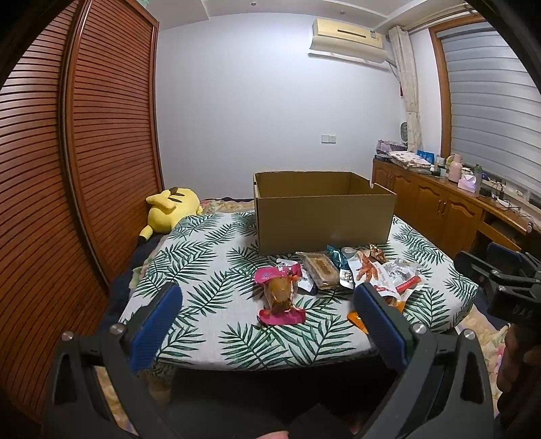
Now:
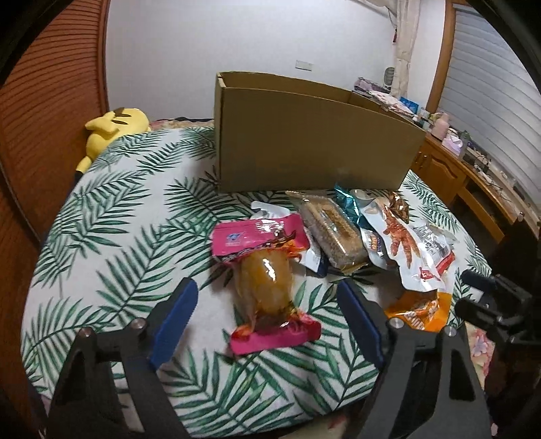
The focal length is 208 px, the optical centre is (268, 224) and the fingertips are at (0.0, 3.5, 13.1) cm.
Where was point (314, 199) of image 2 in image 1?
[313, 255]
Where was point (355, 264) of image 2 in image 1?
[328, 285]
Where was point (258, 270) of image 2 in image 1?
[275, 285]
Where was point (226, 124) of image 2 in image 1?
[261, 219]
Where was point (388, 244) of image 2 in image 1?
[355, 275]
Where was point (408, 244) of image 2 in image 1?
[370, 274]
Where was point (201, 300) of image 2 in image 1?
[247, 303]
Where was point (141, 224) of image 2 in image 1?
[213, 270]
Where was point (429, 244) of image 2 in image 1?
[392, 273]
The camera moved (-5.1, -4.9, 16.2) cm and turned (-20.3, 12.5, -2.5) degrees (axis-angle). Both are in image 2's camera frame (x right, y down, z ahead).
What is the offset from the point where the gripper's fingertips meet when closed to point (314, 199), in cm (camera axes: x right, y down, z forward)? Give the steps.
Same point in image 1: (313, 255)
Lens distortion: small
With the camera's turn undone = (313, 255) rotated by (20.3, -12.5, 2.5) degrees = (267, 181)
Shift in x = 267 - 314 = -47 px
Pixels from centre = 267 - 268 = -1 px
Depth = (focal length * move right - pixels from centre * move ahead) / shift = (208 * (-5.1) - (-1) * 16.2) / (-47) = (-1060.8 - (-16.2)) / (-47) = -1044.6 / (-47) = 22.2 cm
Right of the camera ≈ 5.0 cm
Down from the camera ≈ -2.8 cm
From the fingertips = (right, down, depth) - fingertips = (5.0, -2.8, 22.2) - (0.0, 3.5, 13.1) = (5.0, -6.3, 9.1) cm
Between the fingers? no
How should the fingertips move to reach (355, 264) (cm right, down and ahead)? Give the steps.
Same point in image 1: (328, 285)
Lens distortion: small
With the camera's turn undone = (328, 285) rotated by (20.3, -12.5, 2.5) degrees = (278, 210)
Shift in x = 278 - 355 = -77 px
Pixels from centre = 278 - 268 = 10 px
Depth = (focal length * move right - pixels from centre * move ahead) / shift = (208 * (-5.1) - 10 * 16.2) / (-77) = (-1060.8 - 162) / (-77) = -1222.8 / (-77) = 15.9 cm
Right of the camera ≈ 7.1 cm
Down from the camera ≈ 3.3 cm
From the fingertips = (right, down, depth) - fingertips = (7.1, 3.3, 15.9) - (0.0, 3.5, 13.1) = (7.1, -0.2, 2.8) cm
Between the fingers? no
